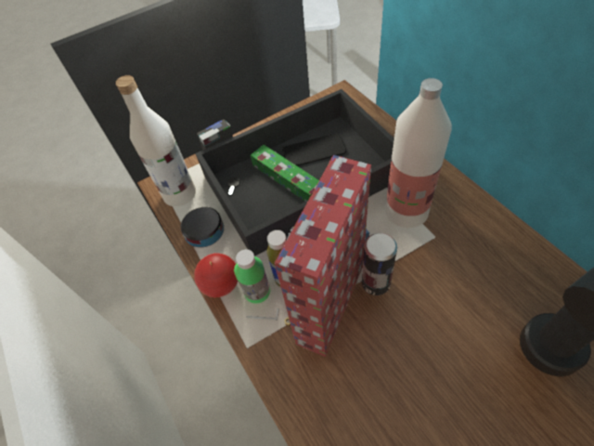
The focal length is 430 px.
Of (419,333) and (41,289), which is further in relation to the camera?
(41,289)

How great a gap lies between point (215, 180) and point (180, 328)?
897mm

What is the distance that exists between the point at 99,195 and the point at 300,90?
1.178 meters

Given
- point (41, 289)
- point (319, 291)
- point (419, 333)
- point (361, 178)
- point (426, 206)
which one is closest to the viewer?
point (319, 291)

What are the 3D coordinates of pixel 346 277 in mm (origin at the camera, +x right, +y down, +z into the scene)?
(80, 87, 684)

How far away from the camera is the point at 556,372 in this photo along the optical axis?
26.00 inches

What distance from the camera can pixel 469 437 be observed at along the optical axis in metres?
0.640

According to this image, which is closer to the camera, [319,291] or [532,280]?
[319,291]

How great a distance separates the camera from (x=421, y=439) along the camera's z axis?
64.3cm

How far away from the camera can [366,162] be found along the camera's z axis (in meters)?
0.972

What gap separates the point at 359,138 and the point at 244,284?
0.480 m

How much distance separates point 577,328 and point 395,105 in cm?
82.2

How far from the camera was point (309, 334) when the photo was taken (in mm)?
671

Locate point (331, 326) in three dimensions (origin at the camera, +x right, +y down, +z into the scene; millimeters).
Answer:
(57, 168, 693)

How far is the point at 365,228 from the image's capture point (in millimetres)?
708

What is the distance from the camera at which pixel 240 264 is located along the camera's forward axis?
70.1cm

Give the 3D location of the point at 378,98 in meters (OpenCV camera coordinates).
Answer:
(0.247, -0.380, 1.299)

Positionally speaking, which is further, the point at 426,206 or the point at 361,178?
the point at 426,206

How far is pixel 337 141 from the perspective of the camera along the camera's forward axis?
1007 millimetres

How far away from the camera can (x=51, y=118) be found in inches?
94.22

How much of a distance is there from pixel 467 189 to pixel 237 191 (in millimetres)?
499

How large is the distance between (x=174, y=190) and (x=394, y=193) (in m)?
0.457

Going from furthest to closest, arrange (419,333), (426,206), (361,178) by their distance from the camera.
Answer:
(426,206) → (419,333) → (361,178)
